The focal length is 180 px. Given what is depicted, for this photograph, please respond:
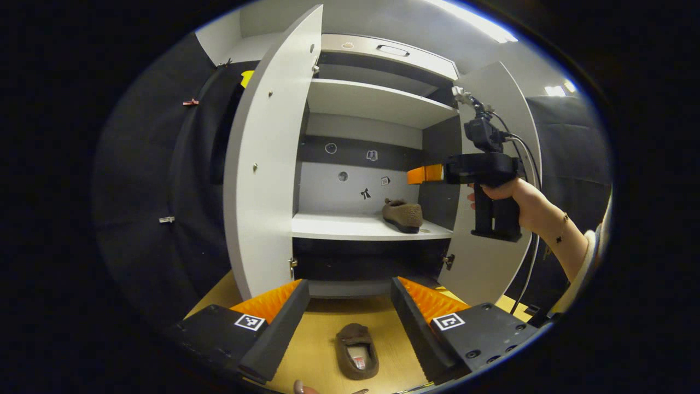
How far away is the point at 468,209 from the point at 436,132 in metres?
0.364

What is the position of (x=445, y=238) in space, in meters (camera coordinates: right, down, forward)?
(0.316, 0.147, 0.496)

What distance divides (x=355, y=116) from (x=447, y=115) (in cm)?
35.0

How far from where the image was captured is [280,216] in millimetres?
291

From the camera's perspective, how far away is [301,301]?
120 millimetres

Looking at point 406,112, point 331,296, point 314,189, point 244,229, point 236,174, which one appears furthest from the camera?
point 314,189

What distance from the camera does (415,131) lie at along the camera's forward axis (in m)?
0.667

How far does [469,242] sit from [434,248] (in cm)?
18.2

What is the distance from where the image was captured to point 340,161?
65.7cm

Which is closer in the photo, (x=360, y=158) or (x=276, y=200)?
(x=276, y=200)

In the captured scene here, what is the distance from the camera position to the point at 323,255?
2.224 ft

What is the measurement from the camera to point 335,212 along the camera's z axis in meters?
0.682

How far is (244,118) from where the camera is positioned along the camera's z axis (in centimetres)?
12.3

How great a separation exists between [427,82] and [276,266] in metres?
0.804

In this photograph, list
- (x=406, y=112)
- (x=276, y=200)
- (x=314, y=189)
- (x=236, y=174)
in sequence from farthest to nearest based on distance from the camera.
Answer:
(x=314, y=189) > (x=406, y=112) > (x=276, y=200) > (x=236, y=174)

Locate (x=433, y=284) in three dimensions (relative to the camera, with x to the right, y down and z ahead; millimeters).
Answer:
(282, 321, 469)

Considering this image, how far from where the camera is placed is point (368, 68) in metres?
0.465

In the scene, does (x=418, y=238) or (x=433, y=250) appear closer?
(x=418, y=238)

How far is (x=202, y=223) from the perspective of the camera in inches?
27.59

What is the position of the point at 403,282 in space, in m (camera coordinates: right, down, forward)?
(0.047, 0.082, 0.130)

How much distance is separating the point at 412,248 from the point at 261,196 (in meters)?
0.677

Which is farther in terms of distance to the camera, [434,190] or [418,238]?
[434,190]

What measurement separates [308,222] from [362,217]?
206 mm
